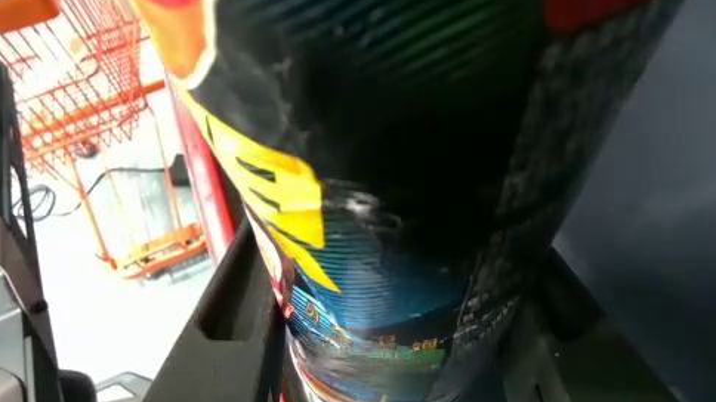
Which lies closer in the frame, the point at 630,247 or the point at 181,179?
the point at 630,247

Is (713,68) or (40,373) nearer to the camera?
(713,68)

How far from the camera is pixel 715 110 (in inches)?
9.37

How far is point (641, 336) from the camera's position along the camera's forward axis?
186 millimetres

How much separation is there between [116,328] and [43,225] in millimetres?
443

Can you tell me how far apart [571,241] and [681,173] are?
64 mm

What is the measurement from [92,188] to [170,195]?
246mm

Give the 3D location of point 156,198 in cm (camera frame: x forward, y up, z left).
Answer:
(134.2, 0.7, 55.9)

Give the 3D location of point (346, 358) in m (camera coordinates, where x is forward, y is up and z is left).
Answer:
(0.094, -0.030, 0.002)

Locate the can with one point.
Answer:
(383,166)

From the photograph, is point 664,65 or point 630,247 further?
point 664,65

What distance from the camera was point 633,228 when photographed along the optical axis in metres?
0.209

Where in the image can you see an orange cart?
[102,77]

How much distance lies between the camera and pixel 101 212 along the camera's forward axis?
1.348 m

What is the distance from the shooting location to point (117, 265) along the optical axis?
1.225m

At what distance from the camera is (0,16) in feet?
2.004

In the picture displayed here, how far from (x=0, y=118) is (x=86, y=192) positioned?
40.82 inches

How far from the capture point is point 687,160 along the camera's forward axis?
0.225m

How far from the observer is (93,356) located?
1.126m
